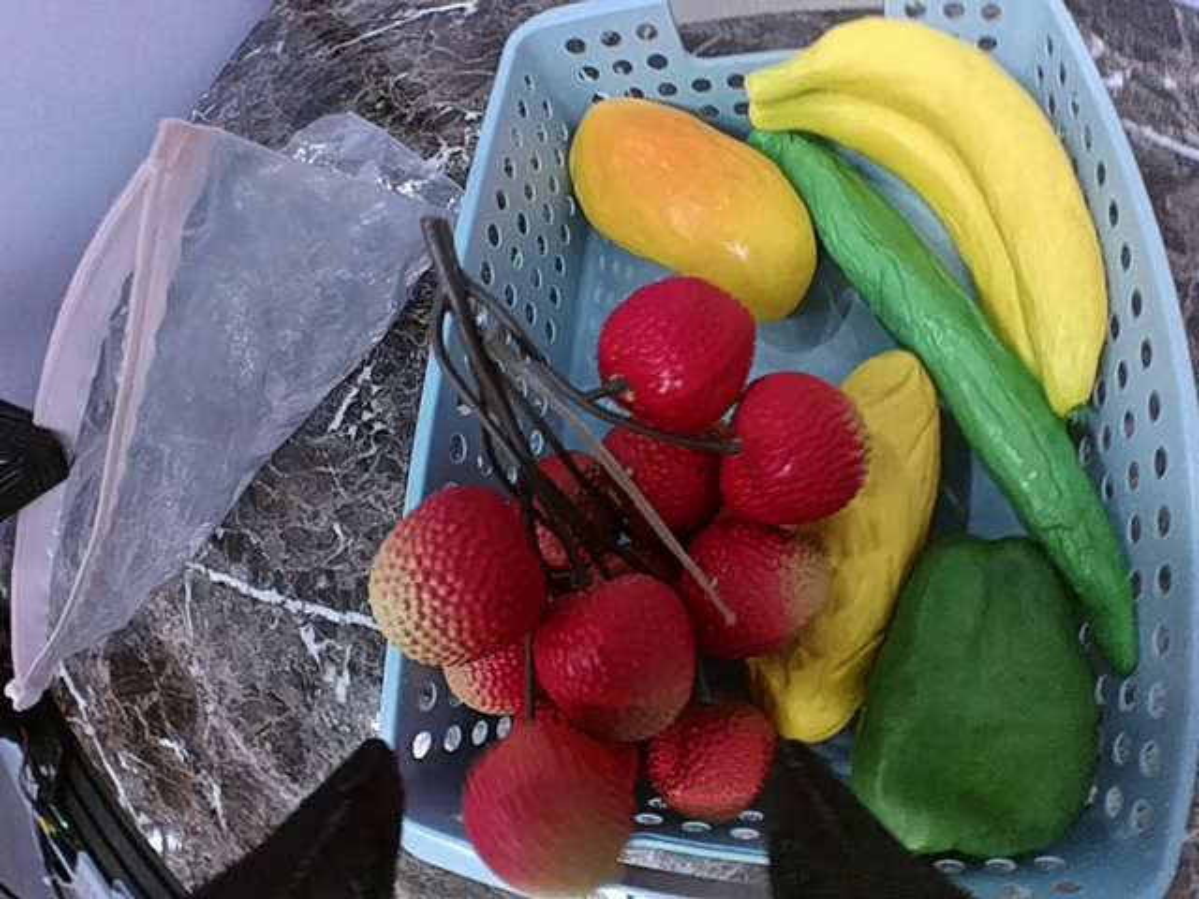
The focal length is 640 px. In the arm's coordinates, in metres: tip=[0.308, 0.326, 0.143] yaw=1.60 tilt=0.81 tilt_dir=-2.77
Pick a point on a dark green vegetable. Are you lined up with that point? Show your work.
Dark green vegetable: at (997, 401)
Going straight down, the gripper lands at: (643, 742)
Offset right in the picture: about 0.097 m
Offset up in the picture: about 0.081 m
Picture right, in the arm's axes = (cos(yaw), sin(yaw)) = (cos(1.60), sin(1.60)) = (-0.029, 1.000)
Picture up, in the arm's axes = (-sin(yaw), cos(yaw)) = (-1.000, -0.029)
Move = offset right * picture right + offset up * picture up = 0.097 * (-0.029, 1.000) + 0.081 * (-1.000, -0.029) = (-0.084, 0.095) m
Goal = tip + move = (0.308, 0.326) + (-0.084, 0.095) = (0.224, 0.421) m
Length of the move = sqrt((-0.084)^2 + 0.095^2) = 0.127 m
Lined up (within 0.02 m)? 0.127 >= 0.02, so no
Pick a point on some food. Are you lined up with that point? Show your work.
Food: at (677, 191)
Going straight down, the gripper lands at: (643, 742)
Offset right in the picture: about 0.008 m
Offset up in the picture: about 0.170 m
Picture right, in the arm's axes = (cos(yaw), sin(yaw)) = (cos(1.60), sin(1.60)) = (-0.029, 1.000)
Picture up, in the arm's axes = (-sin(yaw), cos(yaw)) = (-1.000, -0.029)
Move = offset right * picture right + offset up * picture up = 0.008 * (-0.029, 1.000) + 0.170 * (-1.000, -0.029) = (-0.170, 0.003) m
Goal = tip + move = (0.308, 0.326) + (-0.170, 0.003) = (0.138, 0.329) m
Length of the move = sqrt((-0.170)^2 + 0.003^2) = 0.170 m
Lined up (within 0.02 m)? 0.170 >= 0.02, so no
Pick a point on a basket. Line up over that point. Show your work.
Basket: at (527, 242)
Going straight down, the gripper lands at: (643, 742)
Offset right in the picture: about -0.049 m
Offset up in the picture: about 0.163 m
Picture right, in the arm's axes = (cos(yaw), sin(yaw)) = (cos(1.60), sin(1.60)) = (-0.029, 1.000)
Picture up, in the arm's axes = (-sin(yaw), cos(yaw)) = (-1.000, -0.029)
Move = offset right * picture right + offset up * picture up = -0.049 * (-0.029, 1.000) + 0.163 * (-1.000, -0.029) = (-0.162, -0.054) m
Goal = tip + move = (0.308, 0.326) + (-0.162, -0.054) = (0.146, 0.272) m
Length of the move = sqrt((-0.162)^2 + (-0.054)^2) = 0.171 m
Lined up already (within 0.02 m)? 0.171 >= 0.02, so no
